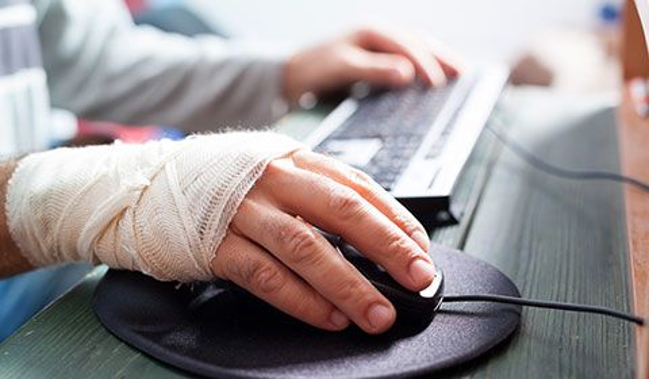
Q1. Distance of the keyboard at (413, 137) from the lens? No need to be exact. Answer in a sentence.
A1. The depth is 805 mm.

Q2. Let me know how far beyond the surface at (104, 321) the surface at (492, 142) sits along the viewing direction. No need to be exact. Tell me briefly.
A2. Approximately 295 mm.

Q3. Can you measure the keyboard at (413, 137) to the computer mouse at (368, 268)? No need to be exact. Tell me briefly.
A3. Estimated: 235 mm.

Q4. What's the z-distance of the computer mouse at (368, 268) from the camera? No need to be exact. Tell me briefly.
A4. Roughly 583 mm.

Q5. Identify the one closer to the camera: the surface at (456, 316) or the surface at (179, 54). Answer in a sentence.
A5. The closer one is the surface at (456, 316).

Q6. is the white gauze bandage at (137, 201) further away than 250 mm from cam
Write 1 for yes and 0 for no.
A6. 1

